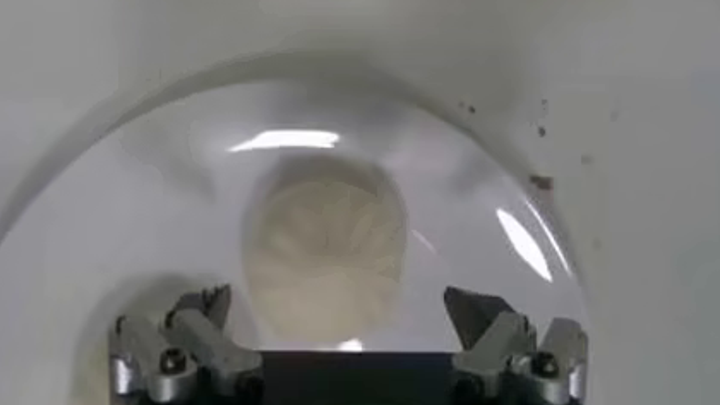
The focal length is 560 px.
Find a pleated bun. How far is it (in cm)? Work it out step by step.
Location: (326, 239)
Edges: (243, 243), (403, 257)
Size in the image = sqrt((403 - 243)^2 + (257 - 243)^2) = 161 px
True size ≈ 8.6 cm
Depth = focal length * true size / size in the image = 560 * 8.6 / 161 = 29.9 cm
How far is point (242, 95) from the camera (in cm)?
28.9
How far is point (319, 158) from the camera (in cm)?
29.8
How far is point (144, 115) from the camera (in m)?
0.276
